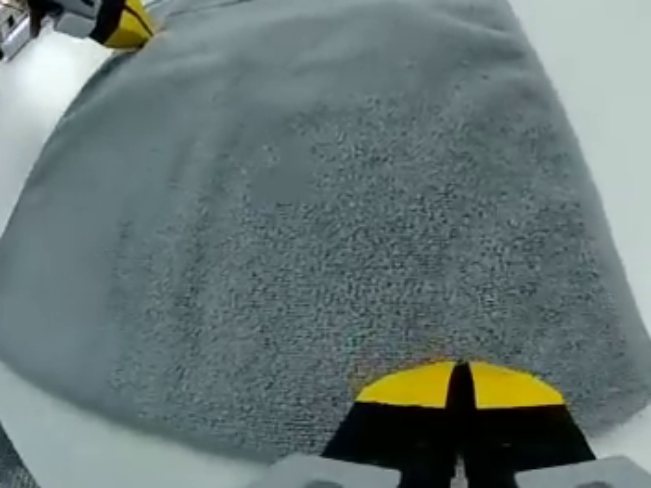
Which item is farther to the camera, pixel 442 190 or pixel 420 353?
pixel 442 190

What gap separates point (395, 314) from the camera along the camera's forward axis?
123 millimetres

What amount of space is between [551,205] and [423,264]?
5.3 cm

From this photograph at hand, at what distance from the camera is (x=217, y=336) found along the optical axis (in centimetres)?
13.3

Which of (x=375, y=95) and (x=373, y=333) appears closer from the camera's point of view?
(x=373, y=333)

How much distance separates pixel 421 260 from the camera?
0.423ft

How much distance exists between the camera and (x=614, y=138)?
14.5 cm

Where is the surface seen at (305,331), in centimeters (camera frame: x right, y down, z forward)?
(-0.8, 2.8, 12.8)

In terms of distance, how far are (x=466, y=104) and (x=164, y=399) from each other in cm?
17.4

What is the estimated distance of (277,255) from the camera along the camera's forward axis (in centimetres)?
14.2

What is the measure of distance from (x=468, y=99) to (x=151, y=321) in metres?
0.165

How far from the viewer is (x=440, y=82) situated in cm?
16.9

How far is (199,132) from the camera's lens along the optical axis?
0.610 ft

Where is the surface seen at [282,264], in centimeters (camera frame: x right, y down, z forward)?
(-1.5, 0.7, 14.0)

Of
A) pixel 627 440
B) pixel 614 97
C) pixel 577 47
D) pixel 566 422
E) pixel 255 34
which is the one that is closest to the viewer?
pixel 566 422

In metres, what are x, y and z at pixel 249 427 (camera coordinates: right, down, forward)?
(-0.029, 0.060, 0.119)

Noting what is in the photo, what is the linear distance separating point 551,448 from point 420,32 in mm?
210

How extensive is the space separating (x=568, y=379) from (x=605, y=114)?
13.9 centimetres

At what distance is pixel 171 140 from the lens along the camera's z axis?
188mm

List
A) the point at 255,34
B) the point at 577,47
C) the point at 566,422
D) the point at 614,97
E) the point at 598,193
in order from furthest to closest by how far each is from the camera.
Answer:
the point at 255,34
the point at 577,47
the point at 614,97
the point at 598,193
the point at 566,422

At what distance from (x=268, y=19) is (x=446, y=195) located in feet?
0.625

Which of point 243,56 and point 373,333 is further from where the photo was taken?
point 243,56

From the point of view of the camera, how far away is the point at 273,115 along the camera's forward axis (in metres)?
0.179
